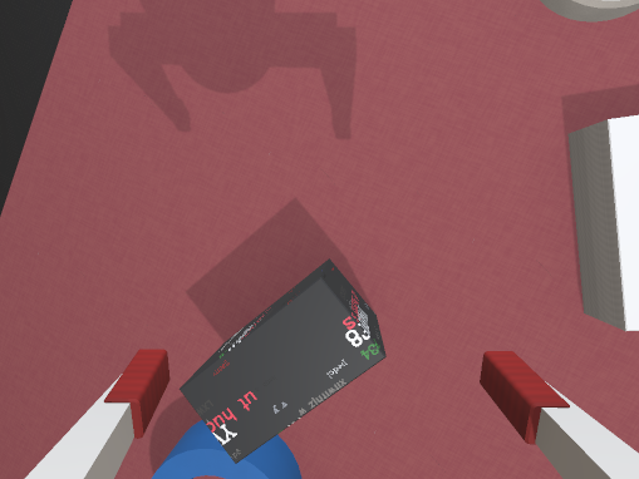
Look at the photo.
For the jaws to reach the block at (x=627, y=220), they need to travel 18.5 cm right, 1.8 cm up and 12.1 cm forward.
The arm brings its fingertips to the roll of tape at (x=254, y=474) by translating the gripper 3.2 cm left, 16.4 cm down and 11.6 cm forward.
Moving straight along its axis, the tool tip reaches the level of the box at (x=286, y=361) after 9.2 cm.
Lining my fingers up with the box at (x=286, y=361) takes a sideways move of 1.0 cm left.
